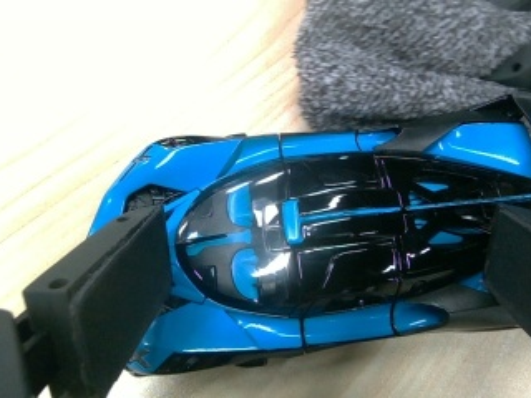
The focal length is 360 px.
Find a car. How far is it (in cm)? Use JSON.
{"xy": [329, 228], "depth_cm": 9.3}
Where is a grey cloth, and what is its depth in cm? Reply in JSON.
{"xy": [395, 55], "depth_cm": 12.5}
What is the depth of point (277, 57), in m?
0.156
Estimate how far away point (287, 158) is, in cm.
10.9
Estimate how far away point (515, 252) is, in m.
0.077
